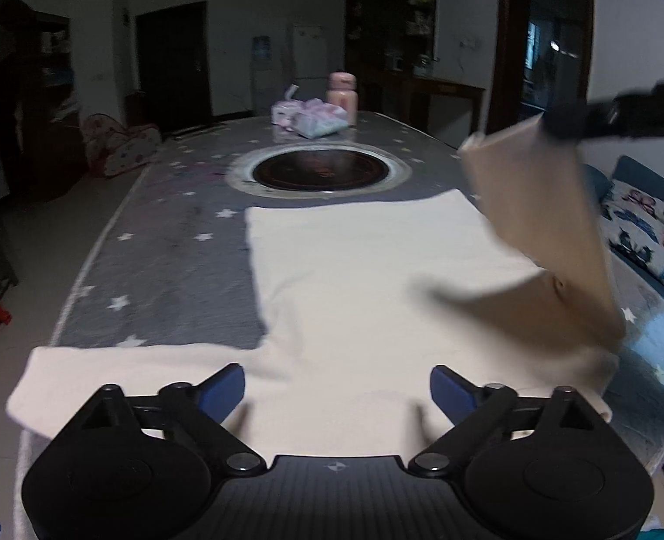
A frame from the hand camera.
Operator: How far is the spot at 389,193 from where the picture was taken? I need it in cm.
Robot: About 44.8 centimeters from the camera.
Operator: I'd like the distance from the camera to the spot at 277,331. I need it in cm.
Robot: About 21.3 centimeters.
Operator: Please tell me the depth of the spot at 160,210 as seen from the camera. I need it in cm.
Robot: The depth is 41.3 centimeters.
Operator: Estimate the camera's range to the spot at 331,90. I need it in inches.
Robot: Around 30.1 inches.
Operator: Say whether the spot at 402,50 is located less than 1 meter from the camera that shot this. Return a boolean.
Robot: False
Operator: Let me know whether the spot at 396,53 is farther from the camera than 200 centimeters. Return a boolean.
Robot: True
